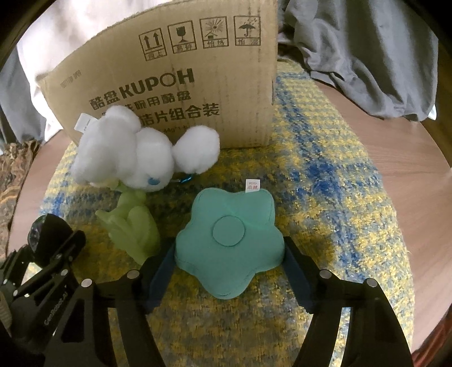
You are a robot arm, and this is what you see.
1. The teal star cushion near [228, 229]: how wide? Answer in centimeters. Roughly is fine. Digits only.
7
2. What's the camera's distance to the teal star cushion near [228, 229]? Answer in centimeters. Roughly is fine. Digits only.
11
